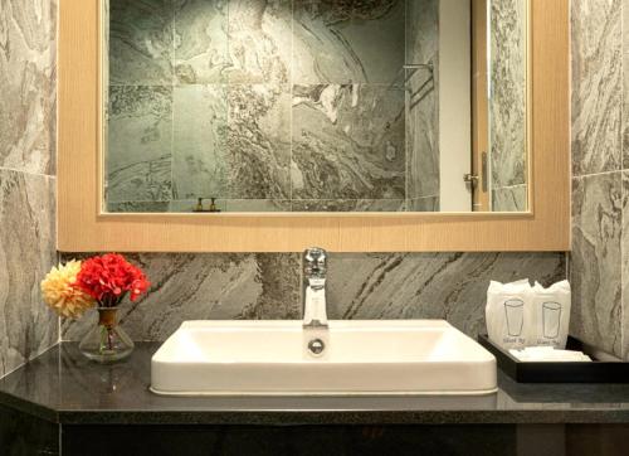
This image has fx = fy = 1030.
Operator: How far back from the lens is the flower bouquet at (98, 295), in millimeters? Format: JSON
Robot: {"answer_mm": 1756}
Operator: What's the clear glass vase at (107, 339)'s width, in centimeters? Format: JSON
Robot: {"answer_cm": 8.4}
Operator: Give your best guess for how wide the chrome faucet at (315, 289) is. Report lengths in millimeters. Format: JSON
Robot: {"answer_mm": 40}
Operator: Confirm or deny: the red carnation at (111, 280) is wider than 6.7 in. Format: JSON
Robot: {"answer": false}
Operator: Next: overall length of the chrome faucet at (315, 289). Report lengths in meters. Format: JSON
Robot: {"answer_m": 0.144}
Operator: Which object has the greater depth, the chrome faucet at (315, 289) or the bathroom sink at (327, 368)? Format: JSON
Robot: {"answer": "chrome faucet"}
